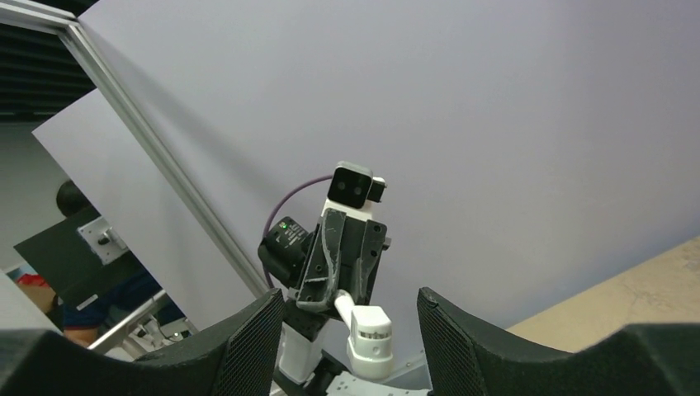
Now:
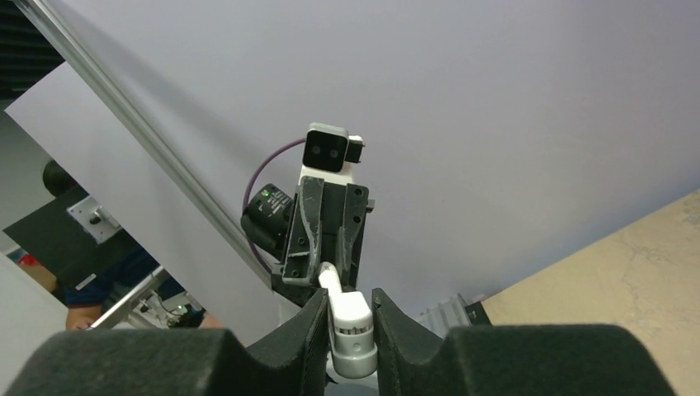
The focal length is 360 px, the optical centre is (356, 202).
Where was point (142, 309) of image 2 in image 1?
[139, 334]
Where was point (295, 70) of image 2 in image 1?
[311, 108]
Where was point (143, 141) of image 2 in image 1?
[161, 167]
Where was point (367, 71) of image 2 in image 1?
[378, 111]
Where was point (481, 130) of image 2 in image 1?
[485, 171]
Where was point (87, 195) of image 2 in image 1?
[98, 215]
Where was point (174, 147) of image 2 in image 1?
[190, 174]
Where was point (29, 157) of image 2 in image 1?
[44, 176]
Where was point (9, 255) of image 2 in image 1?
[9, 273]
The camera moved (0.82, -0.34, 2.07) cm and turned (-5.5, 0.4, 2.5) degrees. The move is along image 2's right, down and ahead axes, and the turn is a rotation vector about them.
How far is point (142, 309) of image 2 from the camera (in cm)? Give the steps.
Same point in image 1: (139, 334)
Lens distortion: small
With the camera's turn undone = (139, 334) rotated by (5.5, -0.4, -2.5) degrees = (147, 305)
Parallax in x = 147 - 142 = 5 px, too small to triangulate
Depth by eye ≈ 130.2 cm
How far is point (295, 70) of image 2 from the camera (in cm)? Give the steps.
Same point in image 1: (311, 108)
Lens distortion: small
With the camera's turn undone = (311, 108) rotated by (5.5, -0.4, -2.5) degrees = (302, 72)
Parallax in x = 302 - 295 = 7 px, too small to triangulate
Depth by eye ≈ 62.8 cm
